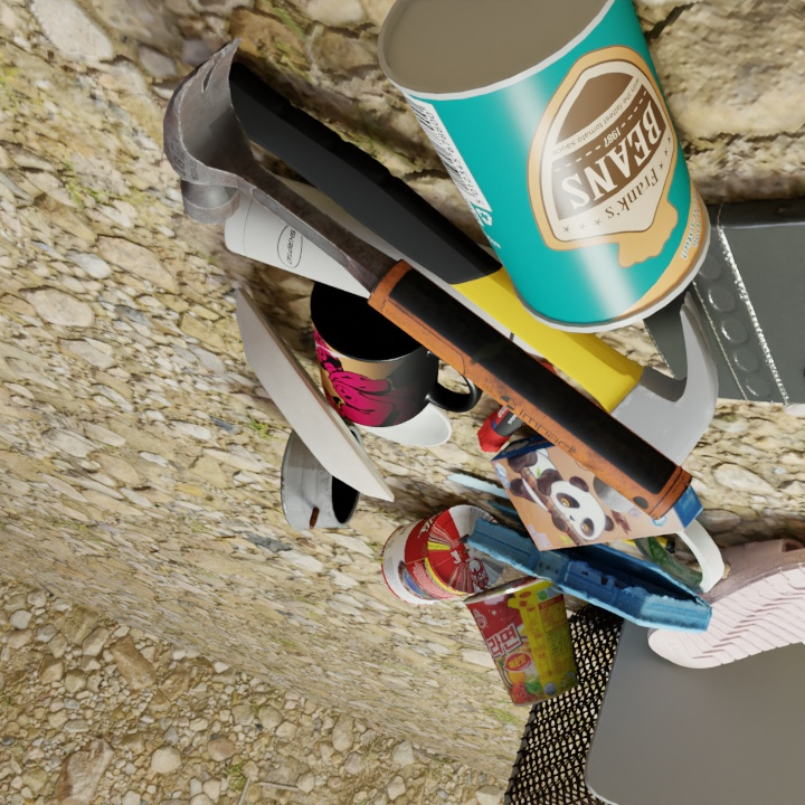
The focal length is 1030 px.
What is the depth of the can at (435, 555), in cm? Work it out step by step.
Edges: (381, 564), (503, 564)
Real size parallel to the image plane ≈ 12.3 cm
Apparent size = 503 - 381 = 122 px
Distance from the camera = focal length * real size / apparent size = 1030 * 12.3 / 122 = 103.8 cm
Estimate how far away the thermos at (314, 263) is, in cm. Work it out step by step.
Edges: (225, 245), (536, 350)
Real size parallel to the image plane ≈ 19.6 cm
Apparent size = sqrt((536 - 225)^2 + (350 - 245)^2) = 328 px
Distance from the camera = focal length * real size / apparent size = 1030 * 19.6 / 328 = 61.5 cm
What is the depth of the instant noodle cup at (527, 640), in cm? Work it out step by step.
Edges: (517, 580), (562, 693)
Real size parallel to the image plane ≈ 11.7 cm
Apparent size = sqrt((562 - 517)^2 + (693 - 580)^2) = 122 px
Distance from the camera = focal length * real size / apparent size = 1030 * 11.7 / 122 = 98.8 cm
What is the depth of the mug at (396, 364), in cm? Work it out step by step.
Edges: (313, 284), (470, 410)
Real size parallel to the image plane ≈ 13.2 cm
Apparent size = sqrt((470 - 313)^2 + (410 - 284)^2) = 201 px
Distance from the camera = focal length * real size / apparent size = 1030 * 13.2 / 201 = 67.6 cm
